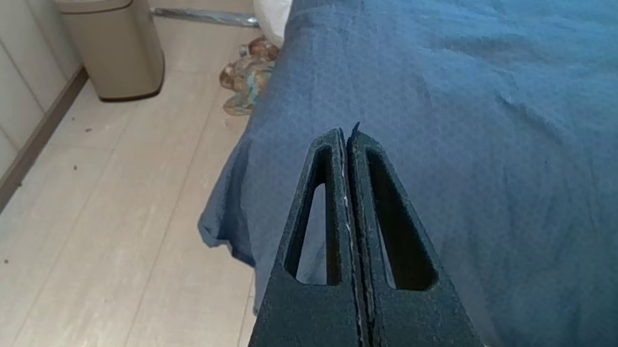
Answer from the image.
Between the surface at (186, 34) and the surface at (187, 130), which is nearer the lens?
the surface at (187, 130)
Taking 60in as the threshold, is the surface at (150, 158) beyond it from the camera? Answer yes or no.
no
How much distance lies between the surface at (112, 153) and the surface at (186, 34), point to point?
approximately 17.7in
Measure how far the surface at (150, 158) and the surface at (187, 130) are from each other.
approximately 4.6in
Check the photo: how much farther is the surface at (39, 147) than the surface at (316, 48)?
approximately 28.7in
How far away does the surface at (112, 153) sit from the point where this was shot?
approximately 44.4in
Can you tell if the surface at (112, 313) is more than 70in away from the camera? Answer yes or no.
no
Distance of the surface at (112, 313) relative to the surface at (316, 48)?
approximately 29.4in
